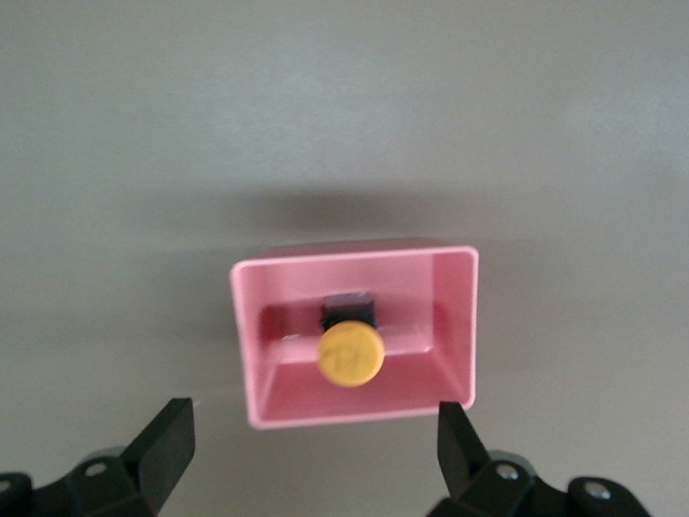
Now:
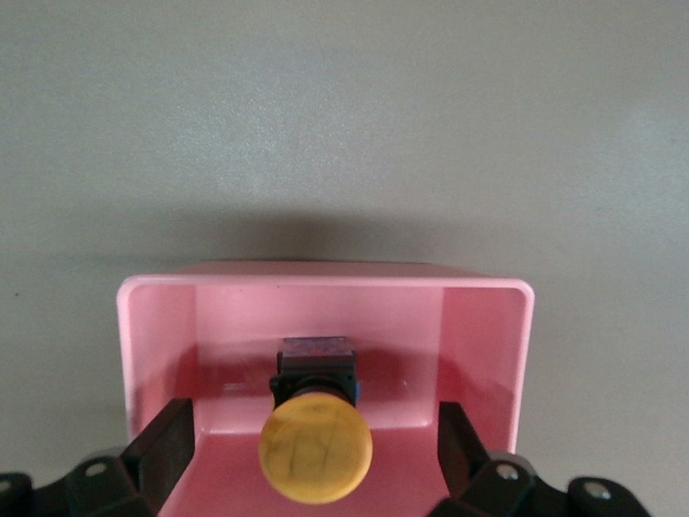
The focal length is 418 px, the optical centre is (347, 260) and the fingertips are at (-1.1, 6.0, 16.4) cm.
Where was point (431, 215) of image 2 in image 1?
[419, 192]
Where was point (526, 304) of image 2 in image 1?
[474, 262]
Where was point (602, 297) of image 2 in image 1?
[552, 251]
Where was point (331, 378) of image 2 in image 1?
[358, 315]
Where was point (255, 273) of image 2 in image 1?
[306, 253]
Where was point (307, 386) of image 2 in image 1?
[343, 320]
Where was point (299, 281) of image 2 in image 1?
[334, 257]
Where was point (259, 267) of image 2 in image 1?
[308, 249]
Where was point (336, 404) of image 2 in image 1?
[361, 326]
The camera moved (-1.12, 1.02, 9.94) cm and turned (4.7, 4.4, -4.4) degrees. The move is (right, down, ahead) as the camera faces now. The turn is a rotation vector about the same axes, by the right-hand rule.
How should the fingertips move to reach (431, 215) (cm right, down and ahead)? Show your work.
Same point in image 1: (419, 192)
Lens distortion: small
With the camera's turn undone = (419, 192) rotated by (-4.7, -4.4, 4.4) degrees = (389, 232)
Parallax in x = 389 - 431 = -42 px
Pixels from centre = 389 - 347 = 42 px
Depth = (focal length * move right - pixels from centre * move ahead) / parallax = (418 * (-1.12) - 42 * 9.94) / (-42) = (-468.16 - 417.48) / (-42) = -885.64 / (-42) = 21.1 cm
Right of the camera = (x - centre x) * depth / focal length = (431 - 347) * 21.1 / 418 = 4.2 cm
Down from the camera = (y - centre y) * depth / focal length = (215 - 260) * 21.1 / 418 = -2.3 cm
From the fingertips = (right, down, depth) - fingertips = (4.2, -2.3, 21.1) - (-1.1, 6.0, 16.4) = (5.3, -8.3, 4.7) cm
If I closed now, would that point be between the fingertips? no
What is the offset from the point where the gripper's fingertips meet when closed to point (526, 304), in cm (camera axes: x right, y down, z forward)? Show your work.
Same point in image 1: (474, 262)
Lens distortion: small
With the camera's turn undone = (474, 262) rotated by (-4.7, -4.4, 4.4) degrees = (438, 304)
Parallax in x = 438 - 526 = -88 px
Pixels from centre = 438 - 347 = 91 px
Depth = (focal length * move right - pixels from centre * move ahead) / parallax = (418 * (-1.12) - 91 * 9.94) / (-88) = (-468.16 - 904.54) / (-88) = -1372.7 / (-88) = 15.6 cm
Right of the camera = (x - centre x) * depth / focal length = (526 - 347) * 15.6 / 418 = 6.7 cm
Down from the camera = (y - centre y) * depth / focal length = (304 - 260) * 15.6 / 418 = 1.6 cm
From the fingertips = (right, down, depth) - fingertips = (6.7, 1.6, 15.6) - (-1.1, 6.0, 16.4) = (7.8, -4.4, -0.8) cm
If I closed now, would that point be between the fingertips? no
